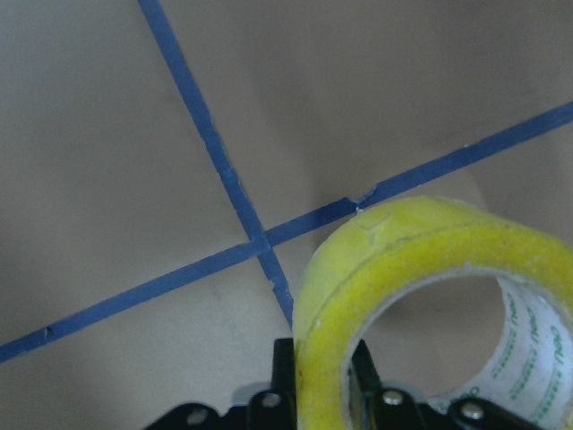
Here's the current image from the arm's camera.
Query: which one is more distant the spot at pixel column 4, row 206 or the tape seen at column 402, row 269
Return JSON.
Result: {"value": "spot at pixel column 4, row 206"}
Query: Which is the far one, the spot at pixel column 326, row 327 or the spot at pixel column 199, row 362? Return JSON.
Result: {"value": "spot at pixel column 199, row 362"}
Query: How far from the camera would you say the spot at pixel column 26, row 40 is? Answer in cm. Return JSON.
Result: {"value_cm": 21.7}
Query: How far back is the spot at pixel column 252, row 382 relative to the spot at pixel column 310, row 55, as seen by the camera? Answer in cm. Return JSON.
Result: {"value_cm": 3.5}
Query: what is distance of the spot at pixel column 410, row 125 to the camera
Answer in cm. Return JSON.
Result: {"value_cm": 21.7}
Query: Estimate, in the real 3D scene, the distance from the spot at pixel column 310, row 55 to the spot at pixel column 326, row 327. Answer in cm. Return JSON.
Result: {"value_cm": 14.3}
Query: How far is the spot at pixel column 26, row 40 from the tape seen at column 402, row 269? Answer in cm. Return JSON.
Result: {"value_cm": 22.2}
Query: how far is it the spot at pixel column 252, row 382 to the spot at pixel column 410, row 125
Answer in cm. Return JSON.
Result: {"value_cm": 17.1}
